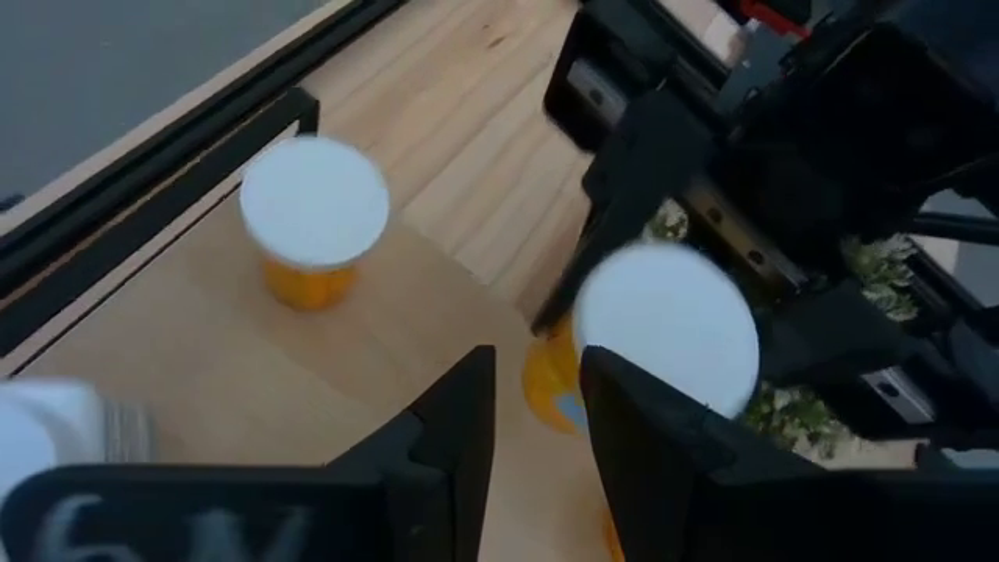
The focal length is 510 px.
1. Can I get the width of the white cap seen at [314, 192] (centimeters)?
Roughly 4.5 centimeters
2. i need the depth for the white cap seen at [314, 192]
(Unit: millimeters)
Roughly 161 millimeters
